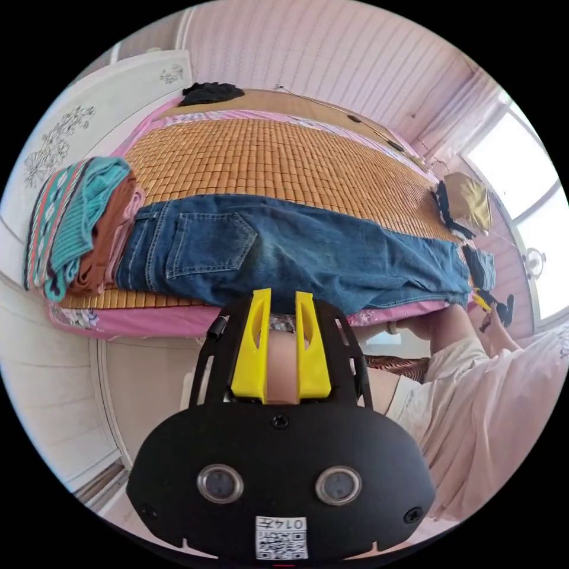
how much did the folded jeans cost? i can't tell what they cost from a photo.
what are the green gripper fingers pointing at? the gripper fingers are actually yellow, and they're pointing toward the jeans.
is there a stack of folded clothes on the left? yes, there is.
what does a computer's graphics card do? it handles the work of drawing images and video for the screen.
Give me the depth of the bamboo mat at <267, 154>. 56.8 centimeters
